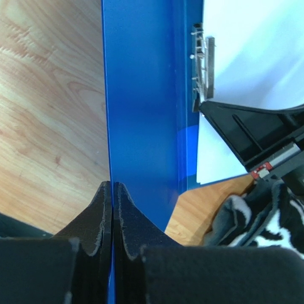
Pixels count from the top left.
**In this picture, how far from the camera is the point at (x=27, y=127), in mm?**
270 mm, roughly.

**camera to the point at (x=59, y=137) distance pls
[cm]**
Around 28.8 cm.

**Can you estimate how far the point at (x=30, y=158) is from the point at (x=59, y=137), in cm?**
Estimated: 3.9 cm.

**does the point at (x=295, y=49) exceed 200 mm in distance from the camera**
Yep.

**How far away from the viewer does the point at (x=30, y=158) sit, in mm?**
Looks like 282 mm.

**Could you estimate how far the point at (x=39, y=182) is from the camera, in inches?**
Somewhere near 11.7 in.

